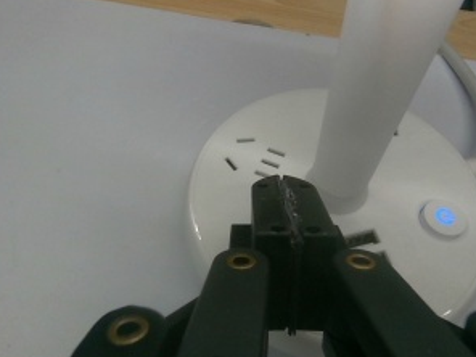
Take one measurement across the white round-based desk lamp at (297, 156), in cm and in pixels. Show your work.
Physical span ≈ 11.2 cm
Opposite edges: (200, 156), (460, 156)
Span in the image = 460 - 200 = 260 px
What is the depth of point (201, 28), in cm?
24.9
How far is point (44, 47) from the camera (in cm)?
23.7
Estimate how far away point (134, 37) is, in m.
0.243
